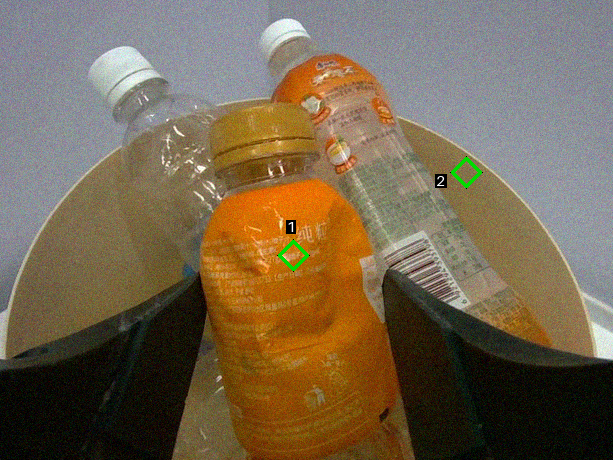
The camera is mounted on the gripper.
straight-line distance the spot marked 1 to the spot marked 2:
0.13 m
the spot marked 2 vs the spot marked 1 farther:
the spot marked 2
